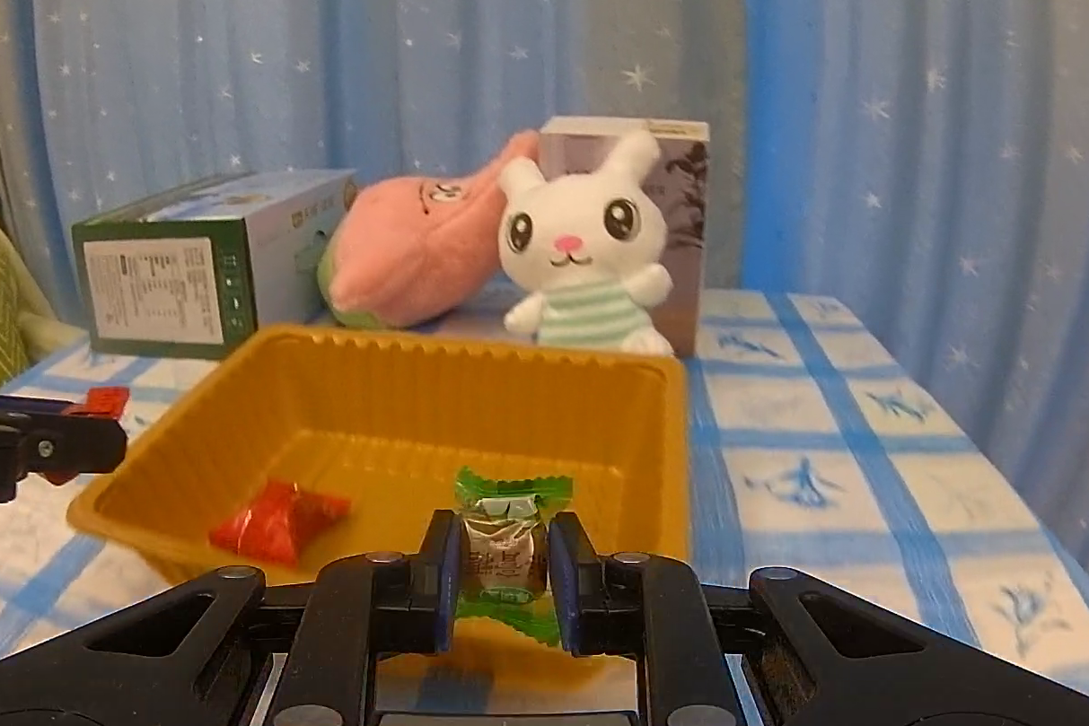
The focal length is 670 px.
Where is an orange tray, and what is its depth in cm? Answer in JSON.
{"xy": [378, 421], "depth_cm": 42.6}
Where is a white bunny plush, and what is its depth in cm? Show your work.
Position in the image: (583, 242)
Edges: (500, 255), (665, 241)
Size in pixels = √((665 - 500)² + (255 - 241)²) = 166 px
True size ≈ 12.1 cm
Depth = focal length × true size / size in pixels = 670 × 12.1 / 166 = 48.8 cm
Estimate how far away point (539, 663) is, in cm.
24.6
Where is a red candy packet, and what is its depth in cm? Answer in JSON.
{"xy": [283, 518], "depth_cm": 31.7}
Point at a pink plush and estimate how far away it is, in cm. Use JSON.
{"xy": [413, 247], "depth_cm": 55.1}
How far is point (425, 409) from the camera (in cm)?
41.5
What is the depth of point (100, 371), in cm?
53.4
